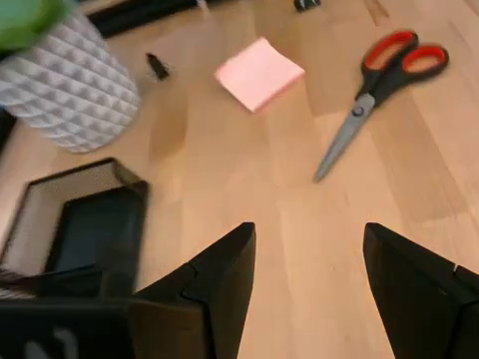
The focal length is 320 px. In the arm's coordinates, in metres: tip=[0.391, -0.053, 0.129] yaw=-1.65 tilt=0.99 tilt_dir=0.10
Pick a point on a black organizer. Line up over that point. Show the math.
Black organizer: pixel (70, 224)
Spot straight below the gripper: (341, 324)
Error right in the picture ≈ -0.263 m
Error up in the picture ≈ 0.108 m
Picture right, in the arm's axes = (cos(yaw), sin(yaw)) = (cos(-1.65), sin(-1.65)) = (-0.079, -0.997)
Picture up, in the arm's axes = (-sin(yaw), cos(yaw)) = (0.997, -0.079)
Move = error right × picture right + error up × picture up = -0.263 × (-0.079, -0.997) + 0.108 × (0.997, -0.079) = (0.128, 0.254) m
Target = tip + move = (0.391, -0.053) + (0.128, 0.254) = (0.519, 0.201) m
Distance to move = √(0.128² + 0.254²) = 0.284 m
Already lined up (within 0.02 m)? 0.284 ≥ 0.02, so no
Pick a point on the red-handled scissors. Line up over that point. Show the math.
Red-handled scissors: pixel (380, 81)
Spot straight below the gripper: (341, 324)
Error right in the picture ≈ 0.064 m
Error up in the picture ≈ 0.213 m
Picture right, in the arm's axes = (cos(yaw), sin(yaw)) = (cos(-1.65), sin(-1.65)) = (-0.079, -0.997)
Picture up, in the arm's axes = (-sin(yaw), cos(yaw)) = (0.997, -0.079)
Move = error right × picture right + error up × picture up = 0.064 × (-0.079, -0.997) + 0.213 × (0.997, -0.079) = (0.207, -0.081) m
Target = tip + move = (0.391, -0.053) + (0.207, -0.081) = (0.598, -0.134) m
Distance to move = √(0.207² + (-0.081)²) = 0.222 m
Already lined up (within 0.02 m)? 0.222 ≥ 0.02, so no
